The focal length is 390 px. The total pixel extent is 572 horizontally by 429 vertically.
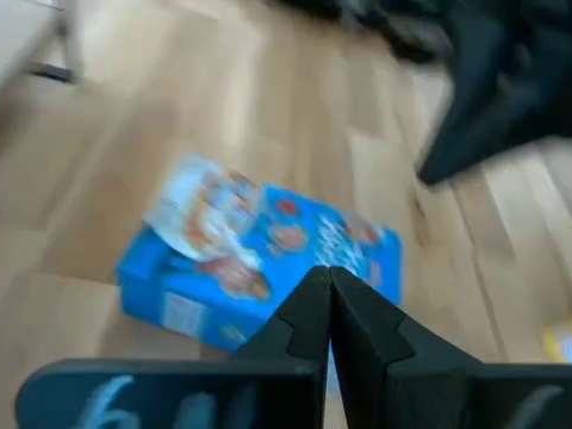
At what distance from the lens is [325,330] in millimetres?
68

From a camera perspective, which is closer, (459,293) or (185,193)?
(185,193)

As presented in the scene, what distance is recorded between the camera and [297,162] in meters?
0.283

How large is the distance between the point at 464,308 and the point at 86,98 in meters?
0.285

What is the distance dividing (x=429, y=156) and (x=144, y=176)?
16.2 centimetres

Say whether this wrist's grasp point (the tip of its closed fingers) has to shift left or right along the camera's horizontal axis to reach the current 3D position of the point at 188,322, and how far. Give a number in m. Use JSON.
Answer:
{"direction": "left", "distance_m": 0.056}

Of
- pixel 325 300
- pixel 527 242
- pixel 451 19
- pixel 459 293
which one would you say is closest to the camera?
pixel 325 300

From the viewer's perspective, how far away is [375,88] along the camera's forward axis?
384 millimetres

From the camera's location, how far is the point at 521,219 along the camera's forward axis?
0.324 meters

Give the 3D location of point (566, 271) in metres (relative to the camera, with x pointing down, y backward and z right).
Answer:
(0.046, -0.301, 0.226)

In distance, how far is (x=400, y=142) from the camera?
1.114ft

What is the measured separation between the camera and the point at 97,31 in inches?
12.04

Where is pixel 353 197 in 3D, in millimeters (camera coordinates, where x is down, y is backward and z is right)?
(-12, -278, 49)

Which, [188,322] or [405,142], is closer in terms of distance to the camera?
[188,322]

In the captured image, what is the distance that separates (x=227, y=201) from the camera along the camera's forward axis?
187 mm

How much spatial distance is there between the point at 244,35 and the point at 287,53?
4.4cm

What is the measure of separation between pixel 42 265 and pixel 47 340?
38 mm

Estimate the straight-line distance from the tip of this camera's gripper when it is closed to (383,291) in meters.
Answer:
0.082

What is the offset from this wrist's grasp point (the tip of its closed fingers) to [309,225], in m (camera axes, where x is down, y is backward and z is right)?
(-0.014, -0.083, -0.002)

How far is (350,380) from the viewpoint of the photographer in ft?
0.256

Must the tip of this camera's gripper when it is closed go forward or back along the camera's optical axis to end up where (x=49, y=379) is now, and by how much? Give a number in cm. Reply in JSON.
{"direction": "back", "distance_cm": 7.4}

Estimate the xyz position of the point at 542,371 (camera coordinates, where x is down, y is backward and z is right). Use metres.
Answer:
(0.014, -0.034, 0.024)

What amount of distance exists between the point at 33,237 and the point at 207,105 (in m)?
0.152

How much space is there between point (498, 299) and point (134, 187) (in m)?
0.249

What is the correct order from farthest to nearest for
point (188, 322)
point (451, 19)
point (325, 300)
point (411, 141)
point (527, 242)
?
point (411, 141) > point (527, 242) > point (451, 19) > point (188, 322) > point (325, 300)

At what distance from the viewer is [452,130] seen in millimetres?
175

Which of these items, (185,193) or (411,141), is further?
(411,141)
